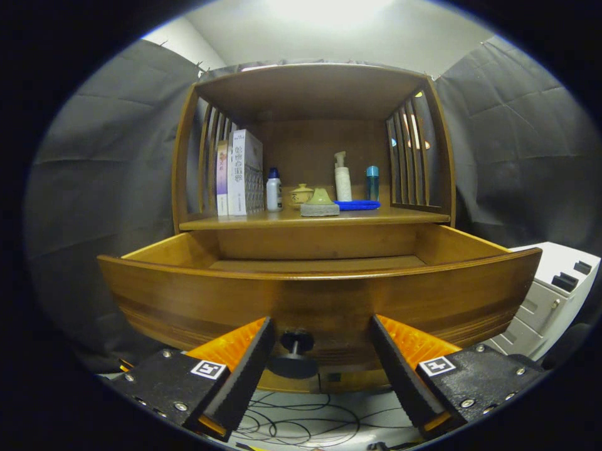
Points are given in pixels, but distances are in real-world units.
Measured point to point, pixel <407, 106> and pixel <158, 300> are six hundred eighty-seven millimetres apart.
Between pixel <177, 123> and pixel <204, 309>, the distance is one thousand two hundred seventeen millimetres.
The 3D distance between pixel <375, 247> and pixel <150, 250> comes to four hundred fifty-two millimetres.
The range from the camera to pixel <177, 123> is eight hundred seventy-one millimetres.
The distance between the lens and pixel <158, 300> is one hundred fifty-seven millimetres.
From the camera's viewpoint, the farther of pixel <204, 309> and pixel <221, 91> is pixel <221, 91>.
Seen from the camera, pixel <150, 250> lies at a depth of two hundred fifty-three millimetres.
